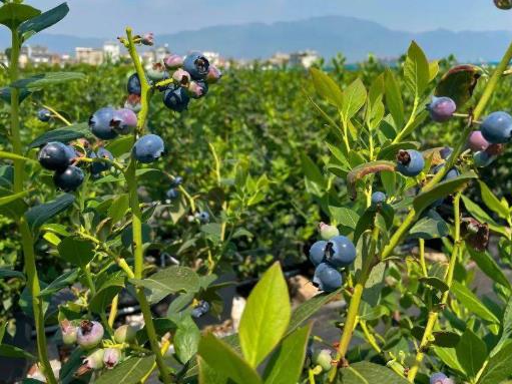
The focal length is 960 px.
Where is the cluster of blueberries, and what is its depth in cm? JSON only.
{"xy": [180, 79], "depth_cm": 48.5}
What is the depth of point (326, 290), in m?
0.452
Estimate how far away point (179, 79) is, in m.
0.485
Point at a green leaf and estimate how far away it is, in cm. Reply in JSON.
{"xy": [265, 316], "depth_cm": 35.0}
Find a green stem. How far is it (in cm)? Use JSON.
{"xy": [445, 294], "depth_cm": 52.3}
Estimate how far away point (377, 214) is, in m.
0.468
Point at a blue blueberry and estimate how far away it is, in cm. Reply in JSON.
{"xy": [498, 127], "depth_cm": 42.9}
